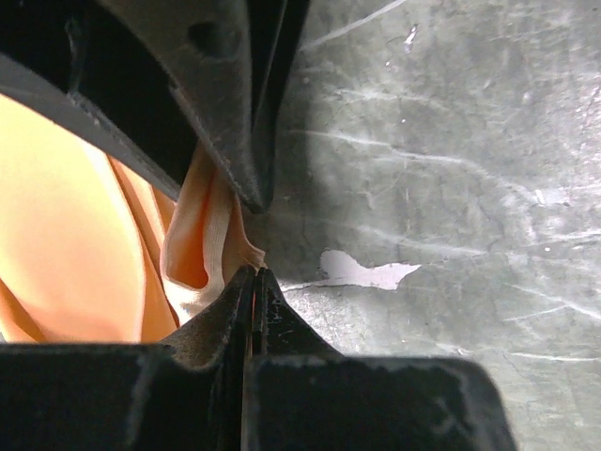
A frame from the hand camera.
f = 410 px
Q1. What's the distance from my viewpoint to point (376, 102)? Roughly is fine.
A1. around 129 millimeters

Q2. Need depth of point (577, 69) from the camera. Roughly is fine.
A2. around 113 millimeters

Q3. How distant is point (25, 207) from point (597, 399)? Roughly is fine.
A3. around 232 millimeters

